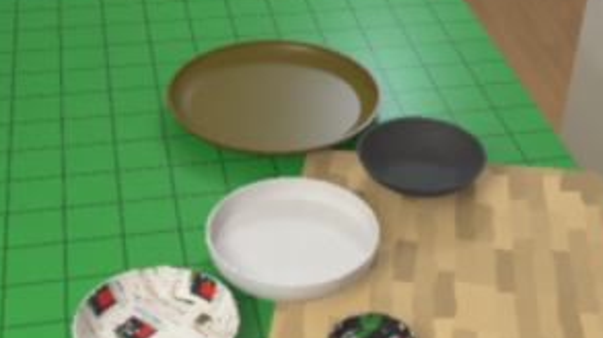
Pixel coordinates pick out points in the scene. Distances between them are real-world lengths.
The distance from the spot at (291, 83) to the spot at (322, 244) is 256 millimetres.
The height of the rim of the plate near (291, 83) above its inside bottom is 15 millimetres.
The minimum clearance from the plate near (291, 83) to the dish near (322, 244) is 48 millimetres.
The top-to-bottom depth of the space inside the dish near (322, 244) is 18 millimetres.
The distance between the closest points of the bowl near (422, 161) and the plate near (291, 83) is 15 millimetres.
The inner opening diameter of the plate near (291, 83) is 199 millimetres.
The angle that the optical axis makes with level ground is 35 degrees.
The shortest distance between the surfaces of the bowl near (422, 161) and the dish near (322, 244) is 29 millimetres.
